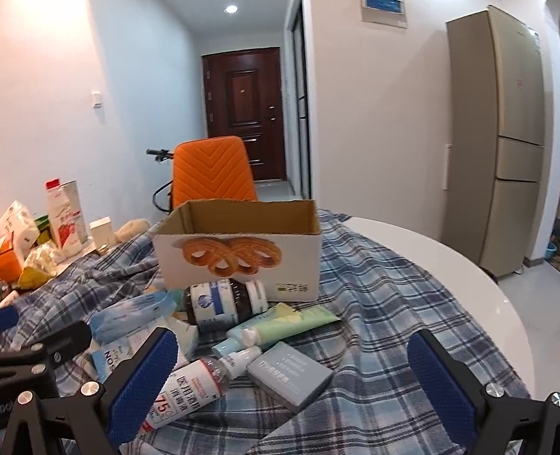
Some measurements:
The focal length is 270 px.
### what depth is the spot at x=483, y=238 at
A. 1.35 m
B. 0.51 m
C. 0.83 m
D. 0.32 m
A.

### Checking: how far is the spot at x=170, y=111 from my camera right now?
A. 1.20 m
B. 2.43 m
B.

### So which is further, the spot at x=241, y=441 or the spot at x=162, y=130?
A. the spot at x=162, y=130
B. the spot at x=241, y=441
A.

